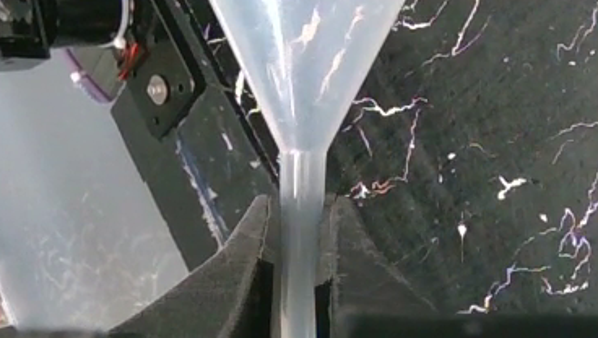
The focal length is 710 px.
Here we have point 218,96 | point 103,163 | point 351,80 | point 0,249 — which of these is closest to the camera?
point 351,80

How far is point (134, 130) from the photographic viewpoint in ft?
1.720

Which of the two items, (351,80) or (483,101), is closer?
(351,80)

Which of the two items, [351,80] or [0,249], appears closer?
[351,80]

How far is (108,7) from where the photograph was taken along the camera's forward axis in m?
0.463

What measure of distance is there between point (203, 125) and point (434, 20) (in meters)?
0.197

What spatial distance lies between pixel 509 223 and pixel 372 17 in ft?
0.645

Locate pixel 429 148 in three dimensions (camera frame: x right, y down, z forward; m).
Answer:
(0.062, -0.010, 0.328)

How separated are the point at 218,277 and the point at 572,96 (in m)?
0.214

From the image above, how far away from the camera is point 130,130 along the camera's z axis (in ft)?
1.728

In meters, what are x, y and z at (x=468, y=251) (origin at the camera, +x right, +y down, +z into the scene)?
(0.078, 0.038, 0.323)

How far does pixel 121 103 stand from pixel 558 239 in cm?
34.9

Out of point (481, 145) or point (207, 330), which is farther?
point (481, 145)

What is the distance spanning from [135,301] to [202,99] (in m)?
0.199

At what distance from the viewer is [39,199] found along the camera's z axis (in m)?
0.675

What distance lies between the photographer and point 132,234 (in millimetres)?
553

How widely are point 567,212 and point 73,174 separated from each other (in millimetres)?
445

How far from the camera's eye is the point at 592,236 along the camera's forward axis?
0.276 meters

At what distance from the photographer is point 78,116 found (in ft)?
1.916

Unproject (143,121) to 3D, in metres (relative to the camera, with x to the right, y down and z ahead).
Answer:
(-0.110, -0.035, 0.512)

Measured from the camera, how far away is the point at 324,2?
0.424 ft

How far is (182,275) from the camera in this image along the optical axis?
51.1 centimetres

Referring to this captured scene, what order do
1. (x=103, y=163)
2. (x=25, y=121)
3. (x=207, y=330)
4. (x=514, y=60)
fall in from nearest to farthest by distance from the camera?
(x=207, y=330), (x=514, y=60), (x=103, y=163), (x=25, y=121)
